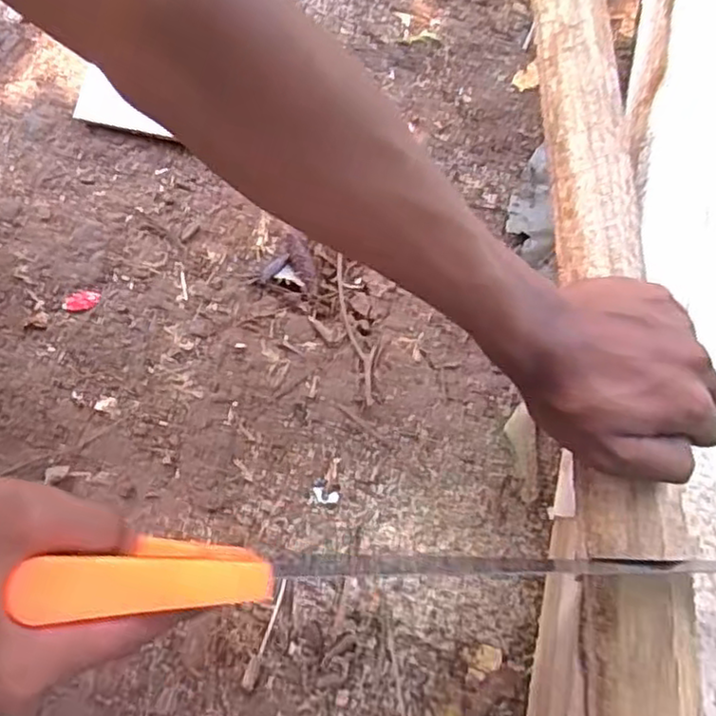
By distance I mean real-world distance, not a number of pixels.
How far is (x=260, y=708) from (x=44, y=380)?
0.801 ft

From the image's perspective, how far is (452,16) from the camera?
561mm

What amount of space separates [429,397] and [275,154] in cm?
24.9

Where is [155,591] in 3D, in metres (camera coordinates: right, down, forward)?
(-0.079, 0.088, 0.259)

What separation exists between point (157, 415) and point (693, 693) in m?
0.33

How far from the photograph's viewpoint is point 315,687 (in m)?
0.42

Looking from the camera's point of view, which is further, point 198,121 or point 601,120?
point 601,120

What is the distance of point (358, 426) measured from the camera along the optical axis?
1.523 ft

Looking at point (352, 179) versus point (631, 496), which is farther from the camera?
point (631, 496)

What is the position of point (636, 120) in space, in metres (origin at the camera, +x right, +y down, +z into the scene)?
(0.209, -0.183, 0.520)

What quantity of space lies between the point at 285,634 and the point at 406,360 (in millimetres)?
193

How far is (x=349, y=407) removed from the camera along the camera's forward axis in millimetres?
466

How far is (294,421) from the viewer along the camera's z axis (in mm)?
459

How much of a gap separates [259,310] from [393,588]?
0.657 ft

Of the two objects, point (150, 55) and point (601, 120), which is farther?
point (601, 120)

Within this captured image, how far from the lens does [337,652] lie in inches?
16.84

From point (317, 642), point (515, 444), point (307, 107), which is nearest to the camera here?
point (307, 107)

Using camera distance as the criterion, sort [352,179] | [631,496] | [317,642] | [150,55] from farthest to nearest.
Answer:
[317,642], [631,496], [352,179], [150,55]

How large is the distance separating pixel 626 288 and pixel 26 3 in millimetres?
330

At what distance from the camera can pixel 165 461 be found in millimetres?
437

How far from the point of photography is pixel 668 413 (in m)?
0.36

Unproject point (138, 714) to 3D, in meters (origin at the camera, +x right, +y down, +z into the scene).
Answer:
(-0.130, 0.206, 0.401)

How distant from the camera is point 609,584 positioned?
38.3 cm
